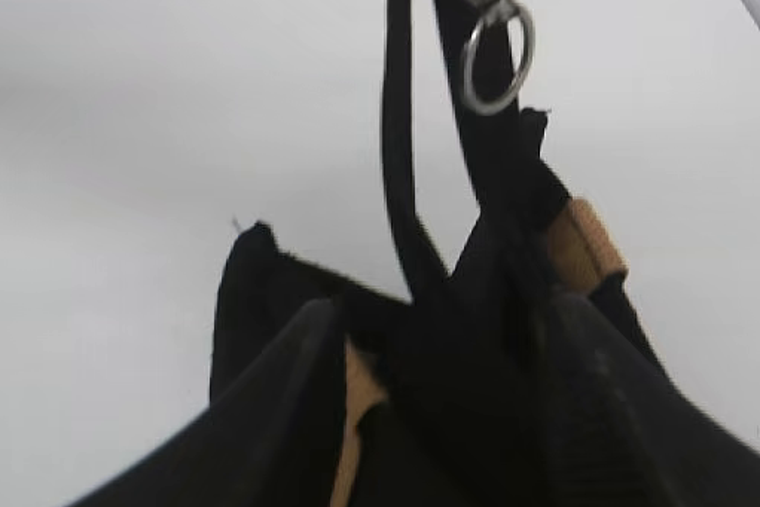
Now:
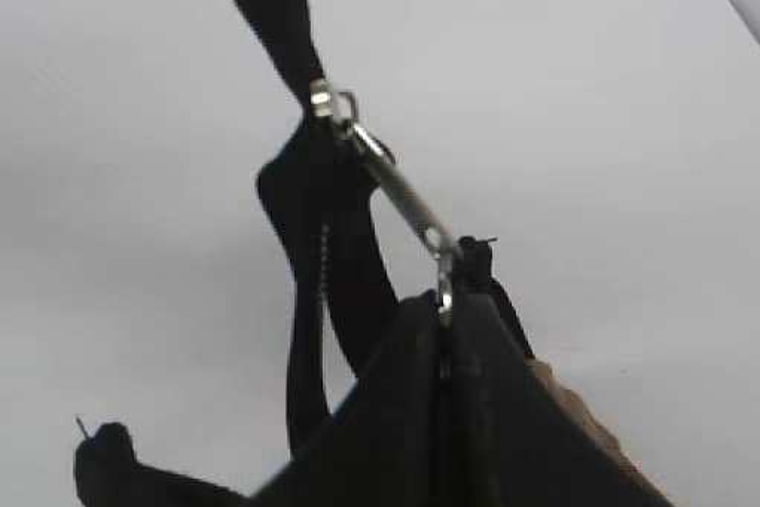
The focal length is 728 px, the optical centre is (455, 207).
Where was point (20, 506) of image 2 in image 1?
[116, 358]
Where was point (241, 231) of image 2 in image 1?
[300, 149]
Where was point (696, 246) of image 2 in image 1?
[692, 183]
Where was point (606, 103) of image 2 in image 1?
[618, 61]
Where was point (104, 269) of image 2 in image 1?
[182, 174]
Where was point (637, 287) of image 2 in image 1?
[640, 214]
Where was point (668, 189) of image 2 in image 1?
[670, 135]
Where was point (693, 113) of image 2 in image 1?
[694, 74]
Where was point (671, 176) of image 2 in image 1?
[673, 125]
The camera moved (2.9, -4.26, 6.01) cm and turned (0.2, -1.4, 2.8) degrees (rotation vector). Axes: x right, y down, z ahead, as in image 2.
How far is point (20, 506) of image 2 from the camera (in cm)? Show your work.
Match in image 1: (116, 358)
Lens distortion: small
Corrected for the turn = (116, 358) rotated by (-0.2, 1.4, -2.8) degrees = (145, 375)
Disparity in y = 375 - 506 = -131 px
Pixels from centre = 375 - 207 = 168 px
Depth = (focal length × move down - pixels from centre × move ahead) / disparity = (728 × (-4.26) - 168 × 6.01) / (-131) = (-3101.28 - 1009.68) / (-131) = -4110.96 / (-131) = 31.4 cm
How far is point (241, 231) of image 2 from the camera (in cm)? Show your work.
Match in image 1: (300, 149)
Lens distortion: small
Corrected for the turn = (300, 149) rotated by (-0.2, 1.4, -2.8) degrees = (316, 159)
Disparity in x = 316 - 241 = 75 px
Pixels from centre = 316 - 455 = -139 px
Depth = (focal length × move right - pixels from centre × move ahead) / disparity = (728 × 2.9 - (-139) × 6.01) / 75 = (2111.2 - (-835.39)) / 75 = 2946.59 / 75 = 39.3 cm
